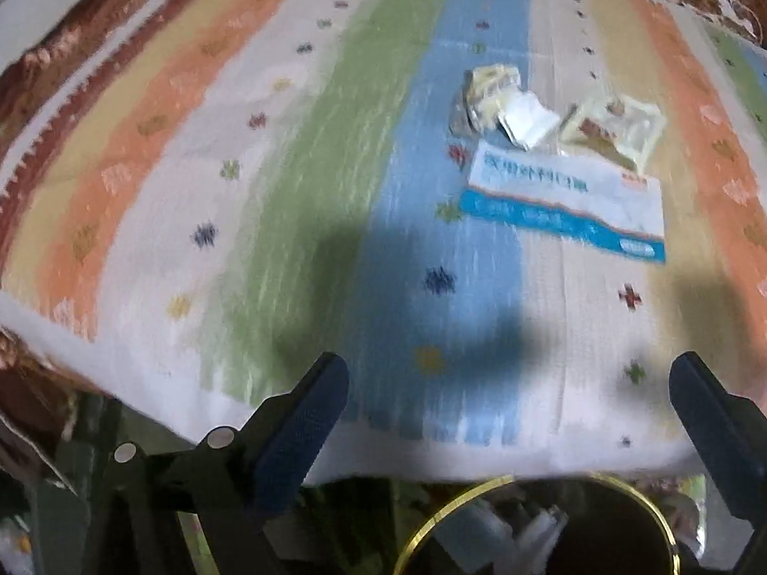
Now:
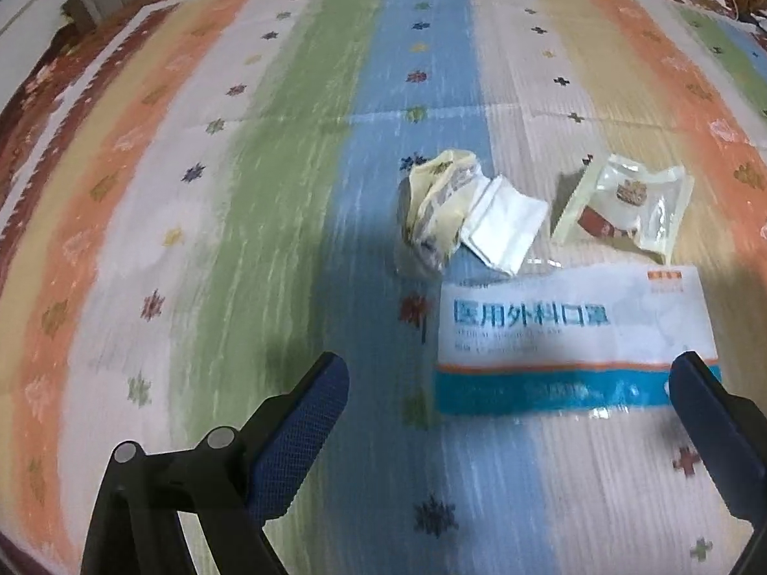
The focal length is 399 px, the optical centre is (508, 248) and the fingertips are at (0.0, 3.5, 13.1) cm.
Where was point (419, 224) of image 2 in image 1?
[475, 98]
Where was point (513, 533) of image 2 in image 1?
[493, 305]
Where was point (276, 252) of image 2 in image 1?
[366, 105]
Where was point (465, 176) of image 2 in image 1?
[509, 81]
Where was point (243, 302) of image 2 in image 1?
[335, 128]
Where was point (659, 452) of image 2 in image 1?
[609, 281]
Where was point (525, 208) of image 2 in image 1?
[544, 114]
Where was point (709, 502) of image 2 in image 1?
[646, 337]
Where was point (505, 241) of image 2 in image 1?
[527, 127]
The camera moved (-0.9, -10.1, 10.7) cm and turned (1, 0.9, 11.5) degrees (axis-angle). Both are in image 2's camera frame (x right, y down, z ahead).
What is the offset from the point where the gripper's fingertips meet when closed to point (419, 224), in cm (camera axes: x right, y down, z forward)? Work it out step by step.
Match in image 1: (475, 98)
Lens distortion: too large to triangulate
Estimated depth: about 22.6 cm
Right of the camera = (x - centre x) * depth / focal length = (419 - 508) * 22.6 / 399 = -5.0 cm
Down from the camera = (y - centre y) * depth / focal length = (224 - 248) * 22.6 / 399 = -1.4 cm
Offset = (right, down, depth) - fingertips = (-5.0, -1.4, 22.6) - (0.0, 3.5, 13.1) = (-5.0, -4.9, 9.5) cm
Would closing now pinch that exact spot? no
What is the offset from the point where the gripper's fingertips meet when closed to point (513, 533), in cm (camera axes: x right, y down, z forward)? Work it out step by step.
Match in image 1: (493, 305)
Lens distortion: too large to triangulate
Estimated depth: about 16.6 cm
Right of the camera: about 0.3 cm
Down from the camera: about 14.6 cm
Offset = (right, down, depth) - fingertips = (0.3, 14.6, 16.6) - (0.0, 3.5, 13.1) = (0.3, 11.1, 3.5) cm
Would closing now pinch that exact spot? no
